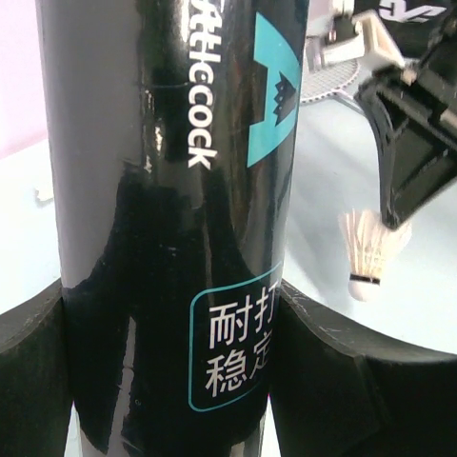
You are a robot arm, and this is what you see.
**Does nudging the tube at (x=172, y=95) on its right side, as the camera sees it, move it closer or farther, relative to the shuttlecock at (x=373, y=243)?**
farther

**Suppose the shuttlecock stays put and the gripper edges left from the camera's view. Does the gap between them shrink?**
no

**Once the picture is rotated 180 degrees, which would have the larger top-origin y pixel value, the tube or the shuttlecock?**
the tube

